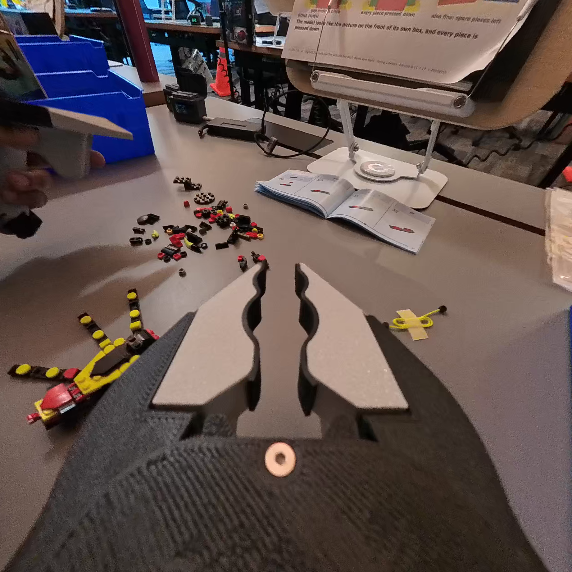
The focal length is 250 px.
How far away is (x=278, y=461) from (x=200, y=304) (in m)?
0.22

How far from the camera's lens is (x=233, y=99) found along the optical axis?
2.03 meters

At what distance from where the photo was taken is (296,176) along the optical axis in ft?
1.45

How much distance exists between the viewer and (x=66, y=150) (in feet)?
0.77

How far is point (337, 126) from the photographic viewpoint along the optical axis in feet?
8.17

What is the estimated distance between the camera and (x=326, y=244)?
328 millimetres

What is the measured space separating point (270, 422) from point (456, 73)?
40.3 centimetres

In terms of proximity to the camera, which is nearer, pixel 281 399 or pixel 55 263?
pixel 281 399

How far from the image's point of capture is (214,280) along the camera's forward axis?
0.907 feet

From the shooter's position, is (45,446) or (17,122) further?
(17,122)

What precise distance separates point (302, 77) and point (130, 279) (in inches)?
14.85

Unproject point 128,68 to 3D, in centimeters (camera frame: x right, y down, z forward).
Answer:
(-60.6, -84.0, 95.7)

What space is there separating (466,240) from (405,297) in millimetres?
159

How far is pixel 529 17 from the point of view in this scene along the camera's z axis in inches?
9.76

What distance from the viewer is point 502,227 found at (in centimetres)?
37.1

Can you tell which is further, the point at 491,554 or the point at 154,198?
the point at 154,198

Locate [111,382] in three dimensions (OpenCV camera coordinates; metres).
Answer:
(-0.131, 0.072, 0.186)
